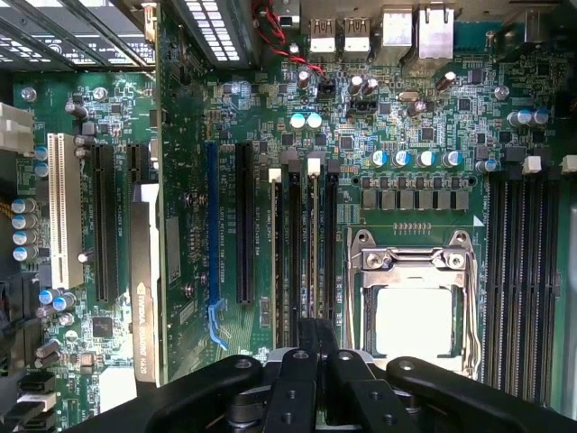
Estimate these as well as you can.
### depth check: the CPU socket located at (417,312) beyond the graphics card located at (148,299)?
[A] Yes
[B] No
[A] Yes

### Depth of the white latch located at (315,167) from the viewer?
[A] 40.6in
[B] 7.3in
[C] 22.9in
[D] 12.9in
[B] 7.3in

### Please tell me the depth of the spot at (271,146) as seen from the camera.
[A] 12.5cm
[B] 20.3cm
[B] 20.3cm

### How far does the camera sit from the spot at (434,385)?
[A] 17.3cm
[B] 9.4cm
[B] 9.4cm

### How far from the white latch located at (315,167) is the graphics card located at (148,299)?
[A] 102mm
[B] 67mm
[A] 102mm

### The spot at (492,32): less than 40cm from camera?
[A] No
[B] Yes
[B] Yes

